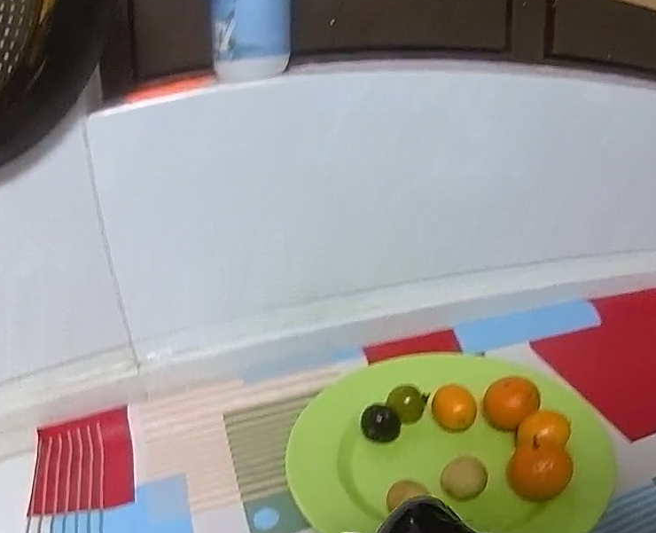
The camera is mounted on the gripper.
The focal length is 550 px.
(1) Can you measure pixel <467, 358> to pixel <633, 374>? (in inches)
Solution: 6 in
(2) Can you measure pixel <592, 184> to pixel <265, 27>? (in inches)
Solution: 13 in
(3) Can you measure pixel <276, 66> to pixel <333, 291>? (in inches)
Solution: 8 in
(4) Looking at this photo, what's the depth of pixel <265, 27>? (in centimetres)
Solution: 38 cm
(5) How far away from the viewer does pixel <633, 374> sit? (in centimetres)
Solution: 41 cm
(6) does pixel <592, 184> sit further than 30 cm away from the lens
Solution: Yep
